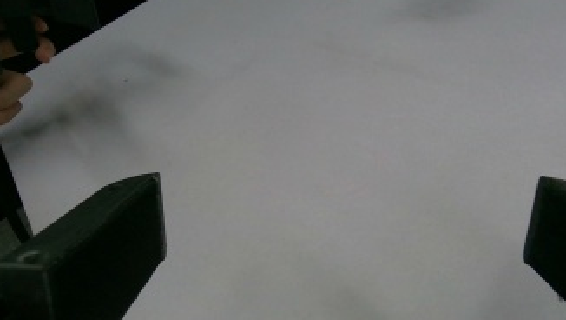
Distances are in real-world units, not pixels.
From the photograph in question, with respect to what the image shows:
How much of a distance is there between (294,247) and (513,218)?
107 millimetres

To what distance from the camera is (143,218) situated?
3.26 inches

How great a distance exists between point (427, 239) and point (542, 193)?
3.92 inches

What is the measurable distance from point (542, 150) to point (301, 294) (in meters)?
0.141

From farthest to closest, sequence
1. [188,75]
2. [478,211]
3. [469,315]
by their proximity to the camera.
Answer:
[188,75] → [478,211] → [469,315]

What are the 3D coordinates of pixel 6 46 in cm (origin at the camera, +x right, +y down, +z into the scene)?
(-22.5, -9.3, 31.8)

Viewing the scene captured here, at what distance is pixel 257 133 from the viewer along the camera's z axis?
0.272 m

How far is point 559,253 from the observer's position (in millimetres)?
78

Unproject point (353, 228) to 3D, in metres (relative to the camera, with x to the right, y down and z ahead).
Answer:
(0.037, 0.036, 0.195)

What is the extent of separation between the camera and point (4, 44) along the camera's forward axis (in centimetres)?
31.7

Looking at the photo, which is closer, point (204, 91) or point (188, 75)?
point (204, 91)

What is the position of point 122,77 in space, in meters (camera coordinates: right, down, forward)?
(-0.169, -0.088, 0.409)

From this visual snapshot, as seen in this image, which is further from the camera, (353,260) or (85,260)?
(353,260)

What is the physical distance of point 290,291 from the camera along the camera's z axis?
18.5 cm

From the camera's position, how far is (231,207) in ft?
0.767

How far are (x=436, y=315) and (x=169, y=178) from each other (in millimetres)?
195

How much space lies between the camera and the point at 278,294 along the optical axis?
7.33 inches

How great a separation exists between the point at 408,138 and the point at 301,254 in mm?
93

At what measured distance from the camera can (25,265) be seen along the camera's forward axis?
5.8 cm

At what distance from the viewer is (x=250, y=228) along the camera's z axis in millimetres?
219

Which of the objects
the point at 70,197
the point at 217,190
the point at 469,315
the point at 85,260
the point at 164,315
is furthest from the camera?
the point at 70,197

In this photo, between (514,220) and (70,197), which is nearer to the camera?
(514,220)

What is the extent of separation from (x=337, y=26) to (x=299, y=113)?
10.8 cm
